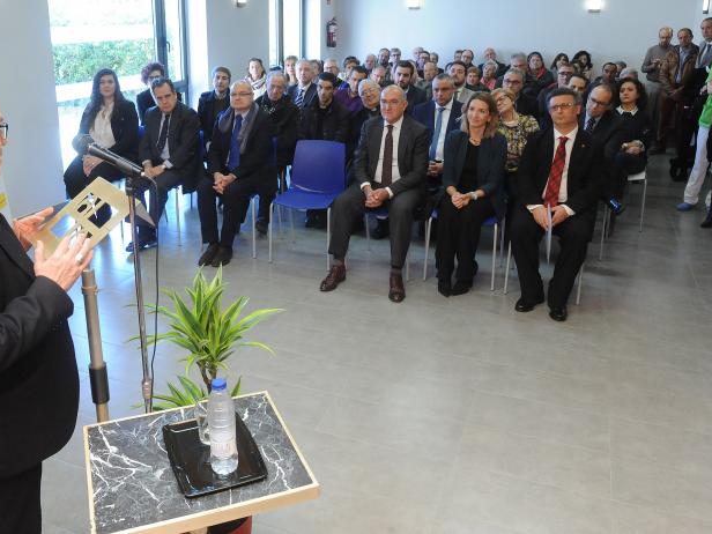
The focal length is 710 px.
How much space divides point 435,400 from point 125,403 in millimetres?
1470

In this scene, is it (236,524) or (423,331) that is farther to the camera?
(423,331)

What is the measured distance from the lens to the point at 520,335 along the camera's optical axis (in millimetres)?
4175

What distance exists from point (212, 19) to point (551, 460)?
23.8 feet

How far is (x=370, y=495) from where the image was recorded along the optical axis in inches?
107

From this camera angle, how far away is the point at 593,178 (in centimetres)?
465

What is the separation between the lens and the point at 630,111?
239 inches

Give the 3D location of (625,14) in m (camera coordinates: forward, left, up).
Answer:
(12.43, -4.68, 4.38)

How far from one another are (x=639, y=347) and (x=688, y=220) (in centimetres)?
312

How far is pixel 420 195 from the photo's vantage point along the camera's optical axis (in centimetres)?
498

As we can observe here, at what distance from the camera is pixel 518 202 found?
4.78 metres

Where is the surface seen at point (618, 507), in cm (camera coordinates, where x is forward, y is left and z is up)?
(270, -99, -91)

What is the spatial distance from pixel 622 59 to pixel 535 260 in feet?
31.3

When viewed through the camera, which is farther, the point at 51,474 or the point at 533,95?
the point at 533,95

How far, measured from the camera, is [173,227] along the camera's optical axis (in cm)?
615

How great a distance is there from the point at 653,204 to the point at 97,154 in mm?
6517

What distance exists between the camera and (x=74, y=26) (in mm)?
6735

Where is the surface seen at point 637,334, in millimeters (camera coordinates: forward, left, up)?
(4225, -1657, -398)

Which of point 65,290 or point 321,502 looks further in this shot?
point 321,502

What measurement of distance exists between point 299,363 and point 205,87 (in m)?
5.87

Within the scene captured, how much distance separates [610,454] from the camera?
3.03 m

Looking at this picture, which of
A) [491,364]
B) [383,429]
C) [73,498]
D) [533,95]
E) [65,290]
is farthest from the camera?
[533,95]

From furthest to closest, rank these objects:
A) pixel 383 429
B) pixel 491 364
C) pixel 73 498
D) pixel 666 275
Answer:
pixel 666 275
pixel 491 364
pixel 383 429
pixel 73 498
